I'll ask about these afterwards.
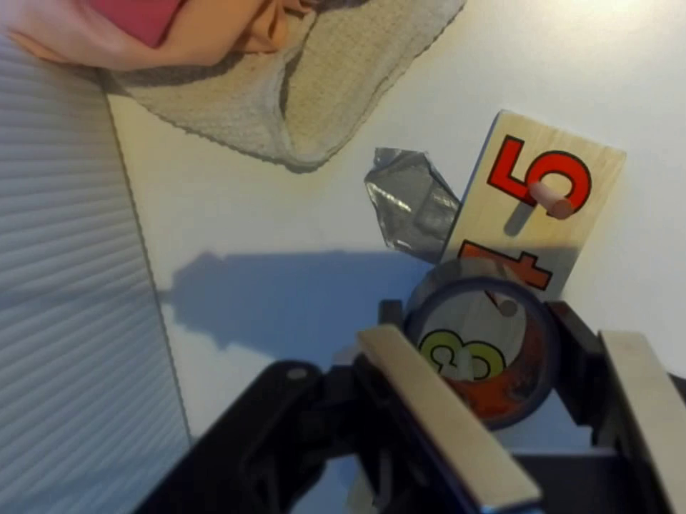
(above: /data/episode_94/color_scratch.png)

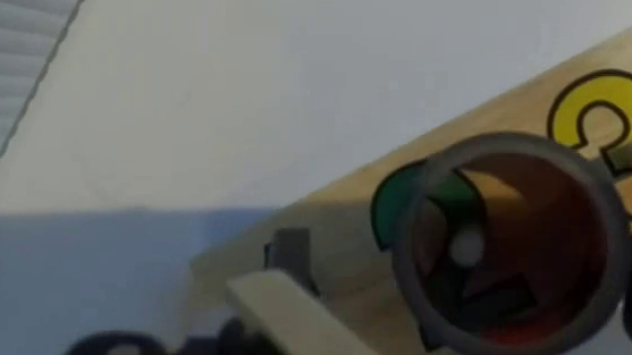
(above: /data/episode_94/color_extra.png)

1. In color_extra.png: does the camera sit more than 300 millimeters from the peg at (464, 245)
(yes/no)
no
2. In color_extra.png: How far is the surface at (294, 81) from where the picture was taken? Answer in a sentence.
In camera coordinates, the surface at (294, 81) has a depth of 209 millimeters.
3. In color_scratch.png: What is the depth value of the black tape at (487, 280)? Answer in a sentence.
The distance from the camera to the black tape at (487, 280) is 162 millimeters.
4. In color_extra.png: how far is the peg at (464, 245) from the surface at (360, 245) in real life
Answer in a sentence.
The straight-line distance between the surface at (360, 245) and the peg at (464, 245) is 37 millimeters.
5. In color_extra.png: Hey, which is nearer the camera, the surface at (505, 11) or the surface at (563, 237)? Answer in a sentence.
Of the surface at (505, 11) and the surface at (563, 237), the camera is closer to the surface at (563, 237).
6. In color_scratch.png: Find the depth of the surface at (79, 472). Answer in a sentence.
Measured from the camera, the surface at (79, 472) is 215 millimeters away.
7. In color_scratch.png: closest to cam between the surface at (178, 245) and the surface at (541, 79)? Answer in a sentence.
Of the surface at (178, 245) and the surface at (541, 79), nearest the camera position is the surface at (541, 79).
